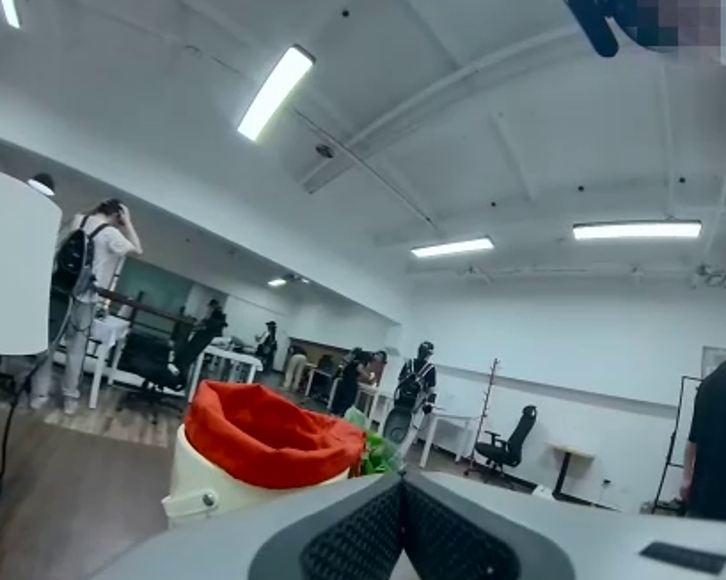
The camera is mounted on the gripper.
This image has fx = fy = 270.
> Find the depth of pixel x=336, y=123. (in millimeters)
Approximately 3040 millimeters
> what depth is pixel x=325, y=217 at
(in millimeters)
Approximately 4394 millimeters
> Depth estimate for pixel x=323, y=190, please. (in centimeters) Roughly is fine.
Approximately 414 centimeters
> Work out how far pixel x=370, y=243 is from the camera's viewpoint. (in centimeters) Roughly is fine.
Approximately 490 centimeters
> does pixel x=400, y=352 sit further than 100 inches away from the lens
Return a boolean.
True
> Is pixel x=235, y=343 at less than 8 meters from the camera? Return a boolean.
True
